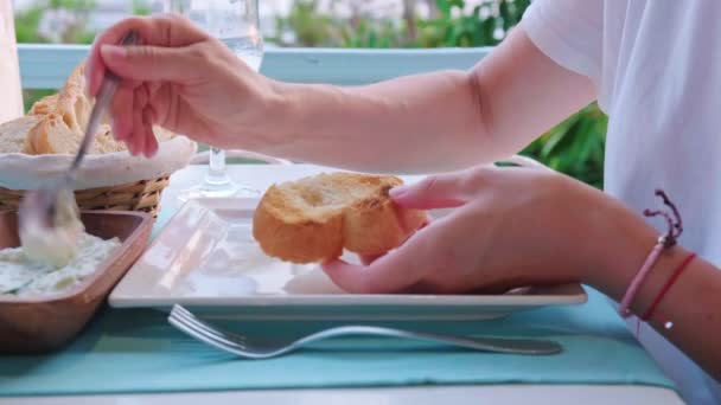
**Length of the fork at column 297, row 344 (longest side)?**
19.5 cm

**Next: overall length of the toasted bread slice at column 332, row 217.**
9.6 cm

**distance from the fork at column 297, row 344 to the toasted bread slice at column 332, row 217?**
10.8 cm

